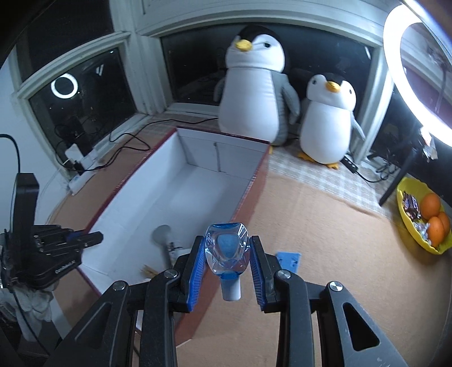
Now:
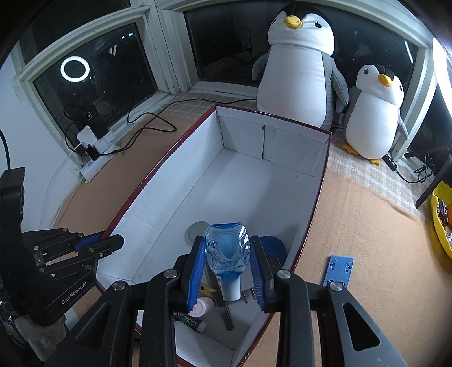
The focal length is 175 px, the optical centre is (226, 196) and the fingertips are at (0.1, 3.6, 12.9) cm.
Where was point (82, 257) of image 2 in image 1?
[71, 244]
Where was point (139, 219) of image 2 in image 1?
[113, 221]
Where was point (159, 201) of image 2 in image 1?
[130, 207]
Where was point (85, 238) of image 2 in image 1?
[73, 232]
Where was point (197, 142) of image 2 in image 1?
[162, 157]
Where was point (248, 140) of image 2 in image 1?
[206, 156]
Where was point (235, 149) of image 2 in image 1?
[196, 164]
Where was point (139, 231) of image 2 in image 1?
[113, 232]
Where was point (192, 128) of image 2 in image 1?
[157, 145]
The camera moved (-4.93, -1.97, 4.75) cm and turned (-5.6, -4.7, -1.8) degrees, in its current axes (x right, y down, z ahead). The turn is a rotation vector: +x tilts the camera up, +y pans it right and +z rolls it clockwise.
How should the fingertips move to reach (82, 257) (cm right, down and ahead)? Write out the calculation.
Same point in image 1: (71, 244)
Lens distortion: large, but it mostly cancels out here
With the camera's turn undone = (71, 244) rotated by (5.6, 4.7, 1.8) degrees = (97, 219)
Disparity in y = 219 - 257 = -38 px
Pixels from centre = 219 - 196 = 23 px
Depth = (focal length × move down - pixels from centre × move ahead) / disparity = (175 × (-1.97) - 23 × 4.75) / (-38) = (-344.75 - 109.25) / (-38) = -454 / (-38) = 11.9 cm
Right of the camera ≈ -14.1 cm
Down from the camera ≈ 6.0 cm
Offset = (right, down, depth) - fingertips = (-14.1, 6.0, 11.9) - (0.1, 3.6, 12.9) = (-14.2, 2.4, -1.0) cm
Is that point where the fingertips would close? no
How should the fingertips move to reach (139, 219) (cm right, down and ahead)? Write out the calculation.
Same point in image 1: (113, 221)
Lens distortion: too large to triangulate
Estimated depth ≈ 20.4 cm
Right of the camera ≈ -11.3 cm
Down from the camera ≈ 3.0 cm
Offset = (right, down, depth) - fingertips = (-11.3, 3.0, 20.4) - (0.1, 3.6, 12.9) = (-11.4, -0.6, 7.5) cm
Is that point where the fingertips would close? no
